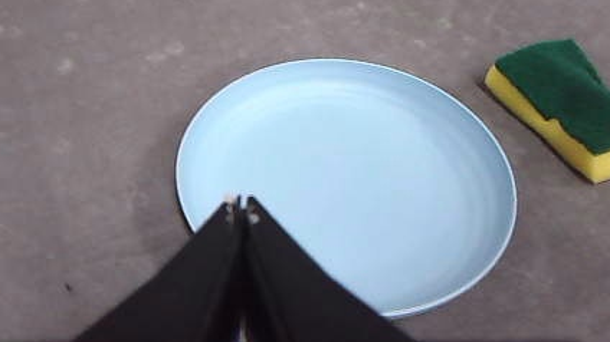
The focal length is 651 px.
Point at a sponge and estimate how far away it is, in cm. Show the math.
Position in the image: (583, 106)
Endpoints: (551, 147), (602, 79)
Size in the image = √((602 − 551)² + (147 − 79)²) = 85 px
Actual size ≈ 5.9 cm
Depth = focal length × actual size / size in the image = 651 × 5.9 / 85 = 45.2 cm
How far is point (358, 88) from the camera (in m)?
0.472
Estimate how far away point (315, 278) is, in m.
0.096
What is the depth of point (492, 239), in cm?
37.2
